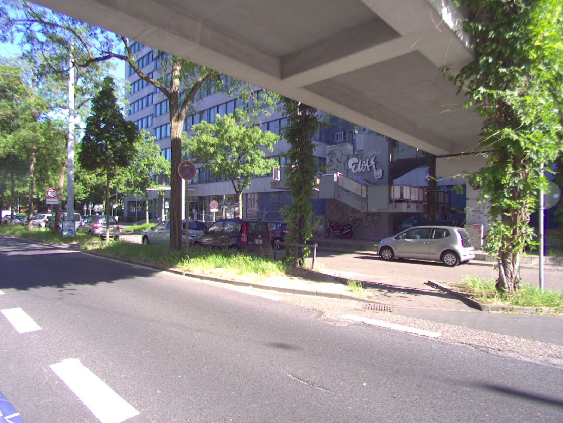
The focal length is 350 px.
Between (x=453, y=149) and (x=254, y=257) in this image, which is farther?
(x=453, y=149)

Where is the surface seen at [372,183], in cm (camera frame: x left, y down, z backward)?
(-541, -165, -2135)

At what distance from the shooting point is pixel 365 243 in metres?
19.1

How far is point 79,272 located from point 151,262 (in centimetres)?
203

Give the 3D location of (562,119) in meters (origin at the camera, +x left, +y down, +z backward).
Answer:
(-4.99, -1.59, -6.53)

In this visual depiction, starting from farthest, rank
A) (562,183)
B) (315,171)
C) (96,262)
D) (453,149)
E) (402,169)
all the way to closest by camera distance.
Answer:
(402,169)
(453,149)
(96,262)
(315,171)
(562,183)

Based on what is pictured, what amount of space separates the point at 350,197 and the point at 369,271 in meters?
7.96

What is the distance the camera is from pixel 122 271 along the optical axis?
395 inches

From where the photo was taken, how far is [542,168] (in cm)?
730

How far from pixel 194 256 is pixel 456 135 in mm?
12522

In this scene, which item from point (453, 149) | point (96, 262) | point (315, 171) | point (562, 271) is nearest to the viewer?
point (315, 171)

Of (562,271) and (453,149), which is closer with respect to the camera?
(562,271)

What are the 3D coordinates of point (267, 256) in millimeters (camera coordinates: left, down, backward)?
(434, 1356, -10923)

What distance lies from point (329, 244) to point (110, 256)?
1130cm

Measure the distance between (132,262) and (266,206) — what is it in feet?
90.2

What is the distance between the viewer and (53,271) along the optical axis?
31.1 ft

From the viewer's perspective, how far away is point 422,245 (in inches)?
546

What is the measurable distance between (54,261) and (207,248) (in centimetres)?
560

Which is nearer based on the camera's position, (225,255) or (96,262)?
(225,255)

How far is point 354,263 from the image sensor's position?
1368 cm

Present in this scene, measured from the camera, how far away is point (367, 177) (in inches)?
849

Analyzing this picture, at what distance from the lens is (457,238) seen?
13.2 m

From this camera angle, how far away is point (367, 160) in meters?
21.6
